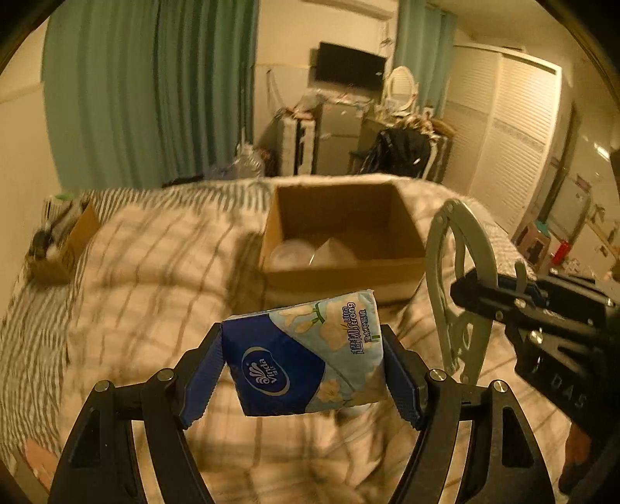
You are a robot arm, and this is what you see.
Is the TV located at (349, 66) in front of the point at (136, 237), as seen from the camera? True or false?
false
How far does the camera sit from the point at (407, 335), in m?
The depth is 0.287 metres.
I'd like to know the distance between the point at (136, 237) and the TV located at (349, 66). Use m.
Approximately 2.422 metres.
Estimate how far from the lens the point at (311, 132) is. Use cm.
It's 176.1 centimetres away.
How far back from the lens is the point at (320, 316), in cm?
It's 9.5 centimetres away.
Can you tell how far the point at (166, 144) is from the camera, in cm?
Close to 179.3 centimetres.
